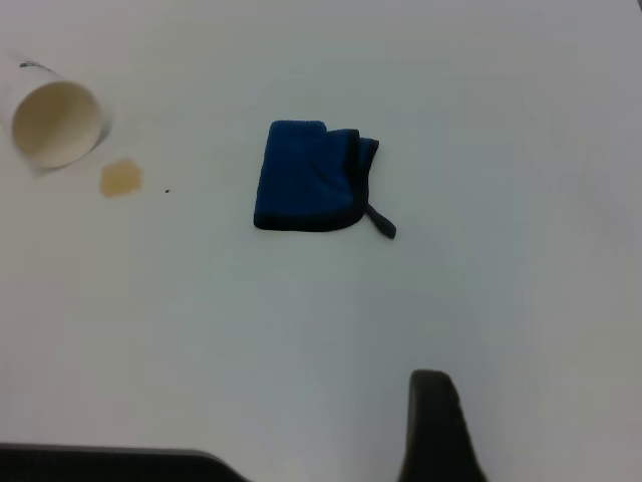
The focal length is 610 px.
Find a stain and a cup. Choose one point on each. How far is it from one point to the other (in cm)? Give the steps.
Stain: at (120, 178), depth ≈ 60.0 cm
Cup: at (55, 122), depth ≈ 60.7 cm
Offset across the image ≈ 8.6 cm
Depth offset = 60.7 − 60.0 = 0.7 cm
Distance = √(offset across the image² + depth offset²) = √(8.6² + 0.7²) = 8.6 cm
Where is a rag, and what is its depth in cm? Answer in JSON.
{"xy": [310, 178], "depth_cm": 57.7}
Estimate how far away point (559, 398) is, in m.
0.468
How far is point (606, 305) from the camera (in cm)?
50.8
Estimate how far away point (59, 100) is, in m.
0.596
